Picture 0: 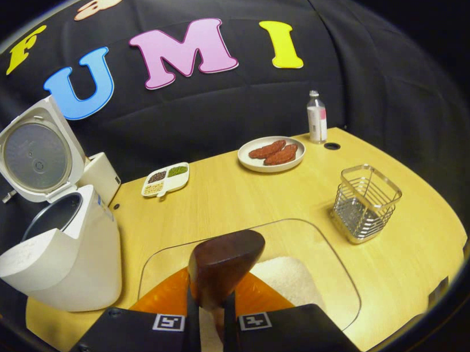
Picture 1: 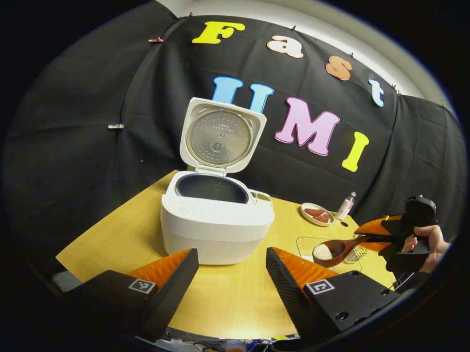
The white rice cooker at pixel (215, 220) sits 252 mm from the camera.
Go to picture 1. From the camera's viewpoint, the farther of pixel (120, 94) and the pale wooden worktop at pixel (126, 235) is pixel (120, 94).
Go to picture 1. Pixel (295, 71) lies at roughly 665 mm from the camera.
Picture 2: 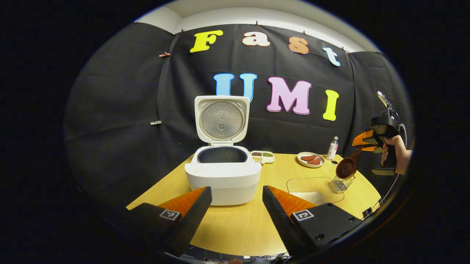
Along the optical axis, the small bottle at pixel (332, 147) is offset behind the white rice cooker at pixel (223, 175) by 331 mm.
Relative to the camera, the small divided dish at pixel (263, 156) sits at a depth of 756 mm.
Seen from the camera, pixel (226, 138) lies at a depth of 564 mm.
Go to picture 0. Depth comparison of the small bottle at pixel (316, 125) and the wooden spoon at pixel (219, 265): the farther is the small bottle.
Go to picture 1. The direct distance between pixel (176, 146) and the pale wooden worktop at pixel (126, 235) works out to 626 mm.
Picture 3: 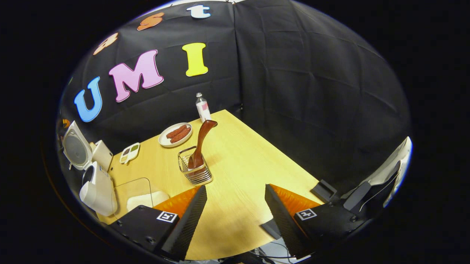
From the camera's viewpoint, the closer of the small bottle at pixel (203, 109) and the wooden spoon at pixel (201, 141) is the wooden spoon.
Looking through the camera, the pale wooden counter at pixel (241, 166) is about 378 mm away.
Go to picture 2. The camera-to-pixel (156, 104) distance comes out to 803 mm.
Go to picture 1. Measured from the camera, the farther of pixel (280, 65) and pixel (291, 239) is pixel (280, 65).
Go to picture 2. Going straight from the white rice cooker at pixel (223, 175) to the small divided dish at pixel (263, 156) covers 520 mm.
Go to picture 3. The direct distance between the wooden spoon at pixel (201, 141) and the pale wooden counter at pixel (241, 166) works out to 168 mm.
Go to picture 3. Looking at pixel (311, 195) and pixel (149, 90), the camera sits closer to pixel (311, 195).
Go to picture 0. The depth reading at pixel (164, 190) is 492 mm.
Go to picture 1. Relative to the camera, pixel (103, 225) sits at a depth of 307 mm.
